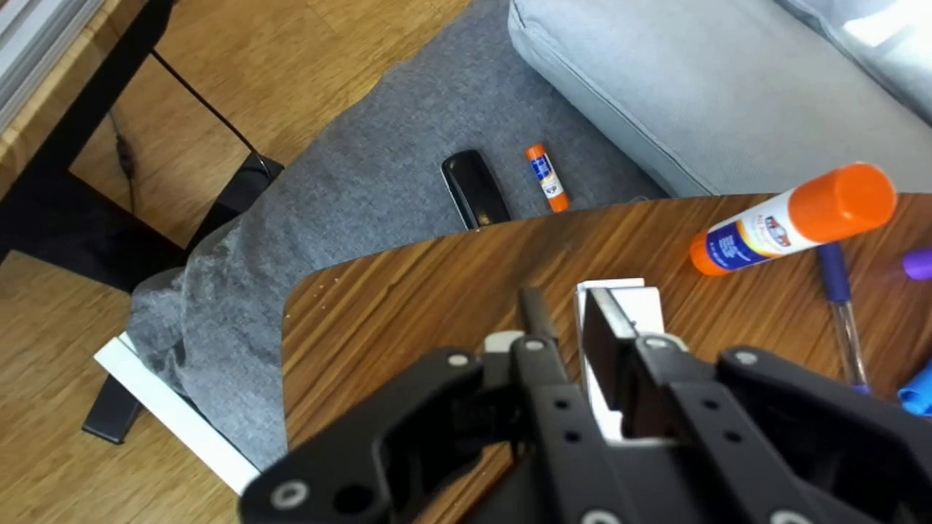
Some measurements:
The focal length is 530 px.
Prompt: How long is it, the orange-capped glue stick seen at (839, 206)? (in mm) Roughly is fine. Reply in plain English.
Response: Estimated 102 millimetres.

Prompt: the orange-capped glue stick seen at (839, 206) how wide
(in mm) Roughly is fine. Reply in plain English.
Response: My estimate is 26 millimetres.

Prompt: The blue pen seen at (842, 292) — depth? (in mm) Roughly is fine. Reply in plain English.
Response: That's 299 millimetres.

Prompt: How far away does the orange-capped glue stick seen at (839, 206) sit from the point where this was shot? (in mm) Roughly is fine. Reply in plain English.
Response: 204 millimetres or so.

